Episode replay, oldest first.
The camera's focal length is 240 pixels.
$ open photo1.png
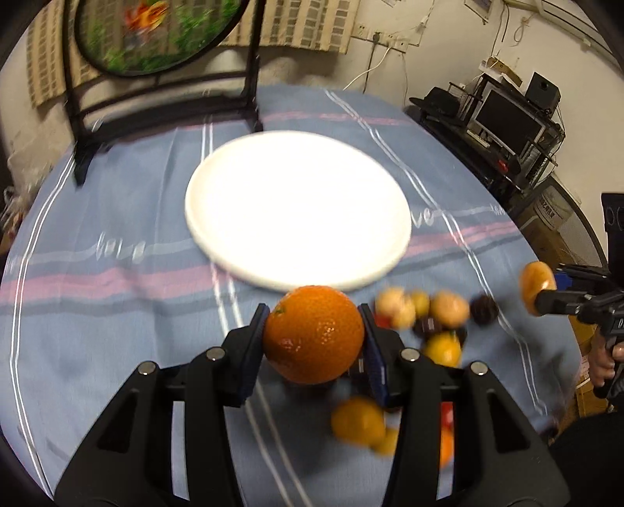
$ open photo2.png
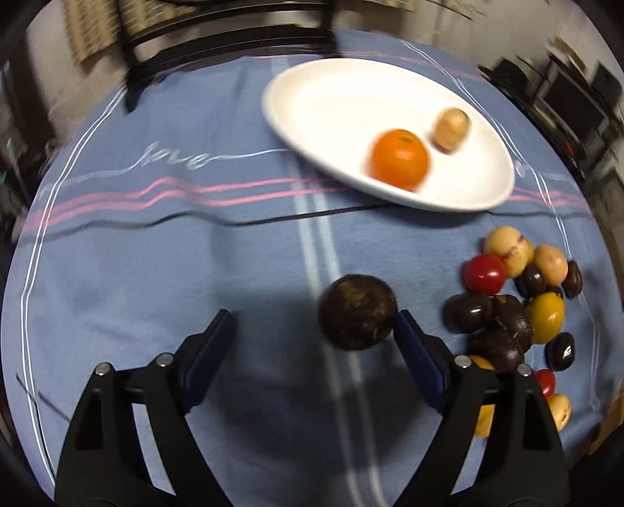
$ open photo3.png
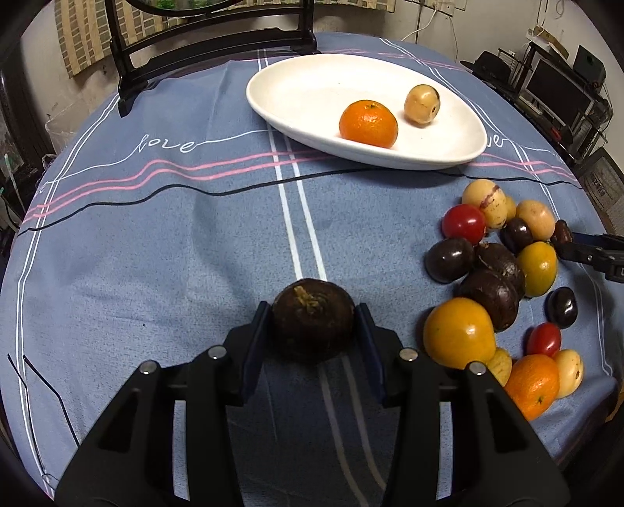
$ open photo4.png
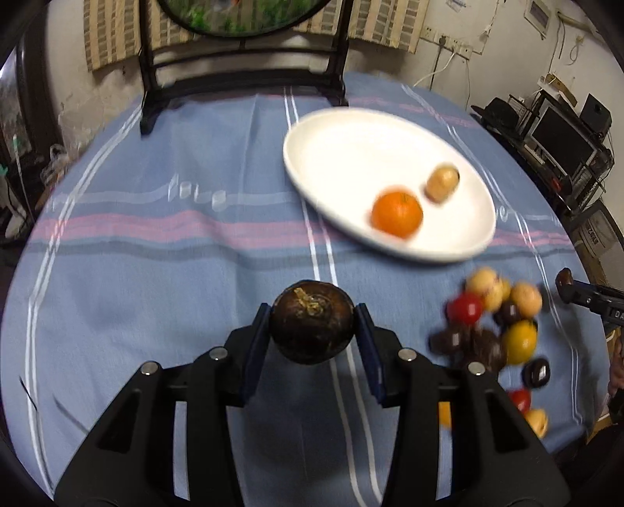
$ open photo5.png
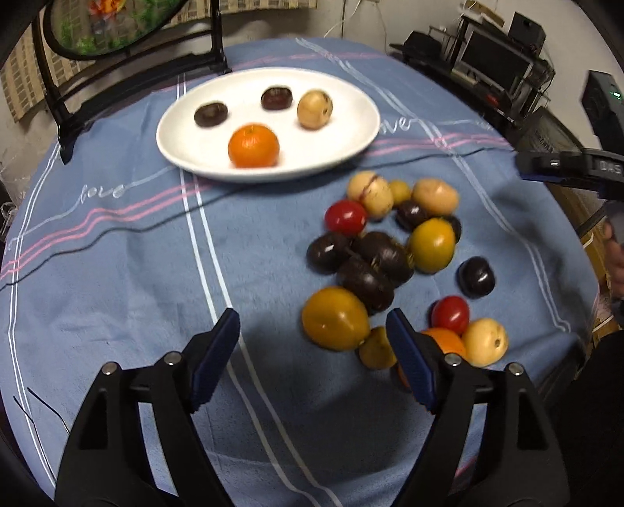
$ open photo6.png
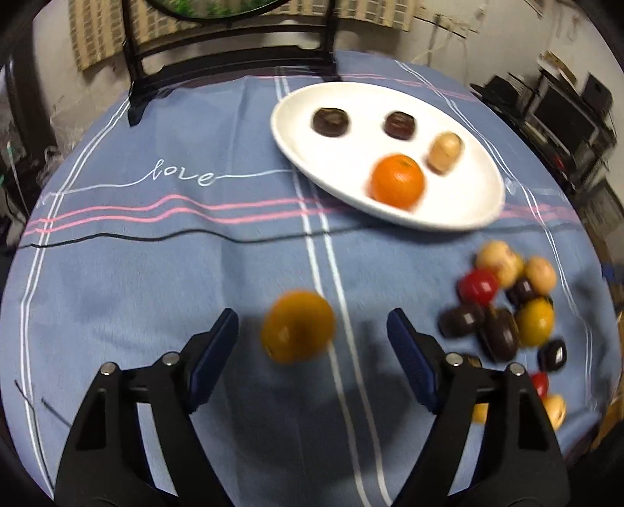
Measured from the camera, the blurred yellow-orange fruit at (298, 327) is 11 centimeters away.
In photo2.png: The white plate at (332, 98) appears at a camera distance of 23 centimeters.
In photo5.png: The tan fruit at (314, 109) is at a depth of 22 centimeters.
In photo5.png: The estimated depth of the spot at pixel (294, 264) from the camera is 18 centimeters.
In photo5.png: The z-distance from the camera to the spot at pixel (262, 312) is 16 centimeters.
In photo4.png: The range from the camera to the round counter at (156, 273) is 16 centimeters.
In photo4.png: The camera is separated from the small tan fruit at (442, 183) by 22 centimeters.
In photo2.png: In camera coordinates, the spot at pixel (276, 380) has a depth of 11 centimeters.
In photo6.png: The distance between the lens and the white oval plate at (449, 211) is 19 centimeters.
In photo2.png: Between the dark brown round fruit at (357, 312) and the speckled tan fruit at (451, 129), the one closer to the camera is the dark brown round fruit.
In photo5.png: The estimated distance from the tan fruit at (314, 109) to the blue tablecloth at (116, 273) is 25 centimeters.
